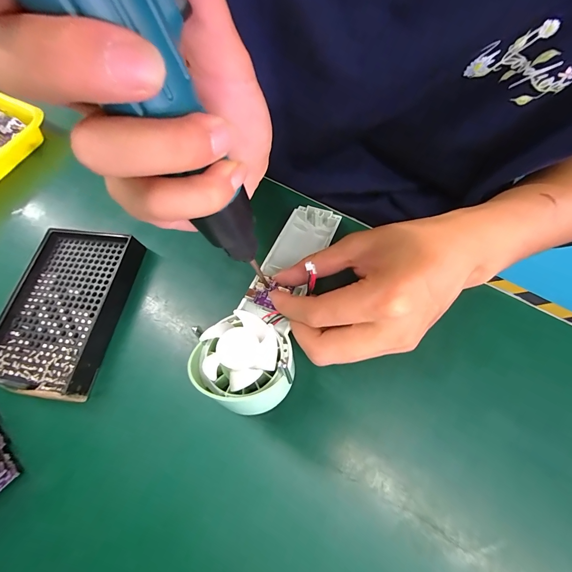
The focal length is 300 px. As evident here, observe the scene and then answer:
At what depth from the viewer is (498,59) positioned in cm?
20.1

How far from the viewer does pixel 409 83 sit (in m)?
0.236

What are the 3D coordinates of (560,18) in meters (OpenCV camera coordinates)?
(0.156, -0.152, 0.172)

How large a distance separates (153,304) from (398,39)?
27.3cm

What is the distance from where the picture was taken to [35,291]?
26.9cm

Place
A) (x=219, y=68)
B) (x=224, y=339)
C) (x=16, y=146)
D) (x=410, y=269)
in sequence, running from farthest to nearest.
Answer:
(x=16, y=146) > (x=224, y=339) > (x=410, y=269) > (x=219, y=68)

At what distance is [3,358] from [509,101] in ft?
1.412

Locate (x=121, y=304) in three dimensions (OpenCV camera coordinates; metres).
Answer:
(-0.143, 0.016, 0.262)

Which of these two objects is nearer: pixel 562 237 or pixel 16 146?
pixel 562 237

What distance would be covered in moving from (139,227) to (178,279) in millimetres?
79

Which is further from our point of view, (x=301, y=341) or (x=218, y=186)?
(x=301, y=341)

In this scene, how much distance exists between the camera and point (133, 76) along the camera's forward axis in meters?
0.083

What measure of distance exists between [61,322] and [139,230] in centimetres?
10.6

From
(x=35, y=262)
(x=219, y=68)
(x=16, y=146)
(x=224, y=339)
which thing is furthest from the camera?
(x=16, y=146)

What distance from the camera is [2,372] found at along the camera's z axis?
0.789ft

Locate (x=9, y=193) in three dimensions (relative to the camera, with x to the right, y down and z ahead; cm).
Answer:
(-33.1, -11.0, 36.1)

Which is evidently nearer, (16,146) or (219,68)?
(219,68)

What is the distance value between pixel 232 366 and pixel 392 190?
0.260 meters

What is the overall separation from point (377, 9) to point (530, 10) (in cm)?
8.5

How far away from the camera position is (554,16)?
0.563 ft

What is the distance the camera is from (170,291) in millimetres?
265

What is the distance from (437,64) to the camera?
8.47 inches

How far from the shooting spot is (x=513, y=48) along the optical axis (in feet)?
0.634
